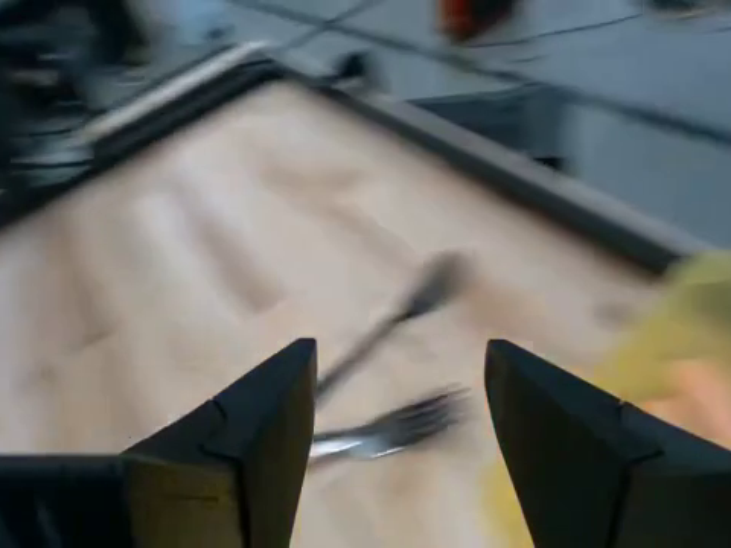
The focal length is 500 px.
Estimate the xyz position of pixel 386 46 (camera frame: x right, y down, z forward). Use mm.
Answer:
(111, -1240, 2690)

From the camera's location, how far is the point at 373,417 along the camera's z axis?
307mm

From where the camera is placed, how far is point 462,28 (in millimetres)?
2458

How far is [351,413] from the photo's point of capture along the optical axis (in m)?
0.31

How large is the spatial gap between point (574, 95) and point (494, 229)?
1.89 metres

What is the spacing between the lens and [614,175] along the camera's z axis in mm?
1637

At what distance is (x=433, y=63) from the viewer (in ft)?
7.99

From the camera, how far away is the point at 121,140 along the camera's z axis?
25.32 inches

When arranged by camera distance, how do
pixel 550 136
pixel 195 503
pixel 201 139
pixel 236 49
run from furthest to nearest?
pixel 550 136
pixel 236 49
pixel 201 139
pixel 195 503

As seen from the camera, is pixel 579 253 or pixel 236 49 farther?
pixel 236 49

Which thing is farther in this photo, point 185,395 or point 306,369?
point 185,395

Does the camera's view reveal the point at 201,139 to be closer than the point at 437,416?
No

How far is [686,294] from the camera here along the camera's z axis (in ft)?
0.83

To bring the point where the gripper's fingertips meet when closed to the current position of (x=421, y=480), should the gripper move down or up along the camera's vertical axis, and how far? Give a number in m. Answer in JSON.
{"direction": "down", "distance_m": 0.096}

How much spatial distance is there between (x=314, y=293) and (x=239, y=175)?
0.22 metres

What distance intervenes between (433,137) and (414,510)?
33.0 cm

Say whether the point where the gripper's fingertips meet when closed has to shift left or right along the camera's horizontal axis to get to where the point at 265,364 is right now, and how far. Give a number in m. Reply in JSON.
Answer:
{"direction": "left", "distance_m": 0.027}

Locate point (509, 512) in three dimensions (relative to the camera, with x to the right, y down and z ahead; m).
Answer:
(0.073, 0.122, 0.252)

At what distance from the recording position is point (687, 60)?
1.97m

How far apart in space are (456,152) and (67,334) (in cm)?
38.3

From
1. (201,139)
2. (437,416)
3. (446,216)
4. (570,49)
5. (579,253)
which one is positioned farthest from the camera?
(570,49)

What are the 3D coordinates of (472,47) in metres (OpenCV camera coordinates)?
(0.528, -1.114, 2.440)

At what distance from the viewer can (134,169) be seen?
24.23 inches

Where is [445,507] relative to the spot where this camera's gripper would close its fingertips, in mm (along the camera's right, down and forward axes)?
(34, 105, 152)

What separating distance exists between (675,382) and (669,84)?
2.06 metres

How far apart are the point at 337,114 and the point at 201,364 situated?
341mm

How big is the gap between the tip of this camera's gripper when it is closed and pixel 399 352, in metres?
0.23
